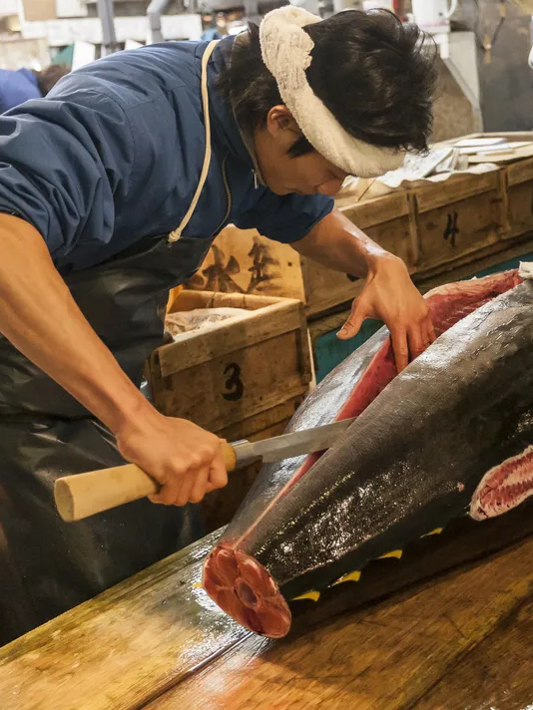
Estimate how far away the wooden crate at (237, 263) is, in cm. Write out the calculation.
Opposite edges: (185, 284), (305, 296)
True span ≈ 39.6 cm
Apparent span = sqrt((305 - 185)^2 + (296 - 284)^2) = 121 px
Focal length ≈ 1030 px
Distance = focal length * true span / apparent span = 1030 * 39.6 / 121 = 337.1 cm
